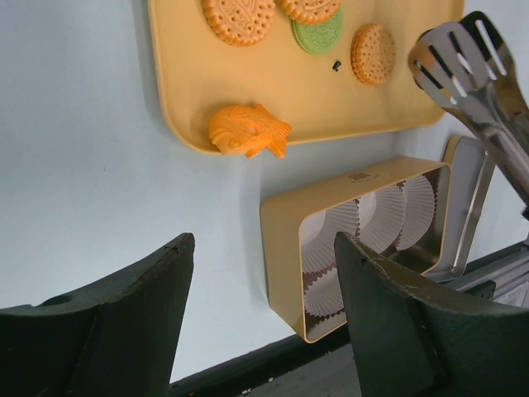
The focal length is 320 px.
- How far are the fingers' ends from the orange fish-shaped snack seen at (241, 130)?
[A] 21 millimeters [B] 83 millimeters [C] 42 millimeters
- B
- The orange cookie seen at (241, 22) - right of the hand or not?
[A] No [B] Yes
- A
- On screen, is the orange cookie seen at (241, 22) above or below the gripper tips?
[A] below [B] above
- B
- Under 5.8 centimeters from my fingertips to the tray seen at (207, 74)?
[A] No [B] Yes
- A
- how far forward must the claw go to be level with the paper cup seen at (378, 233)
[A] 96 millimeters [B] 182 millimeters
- A
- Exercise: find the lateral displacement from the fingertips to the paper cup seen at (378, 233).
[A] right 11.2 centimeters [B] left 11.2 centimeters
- A
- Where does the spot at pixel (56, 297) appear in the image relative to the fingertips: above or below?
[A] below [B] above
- A
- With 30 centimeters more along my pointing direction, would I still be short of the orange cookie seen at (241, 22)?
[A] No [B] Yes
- A
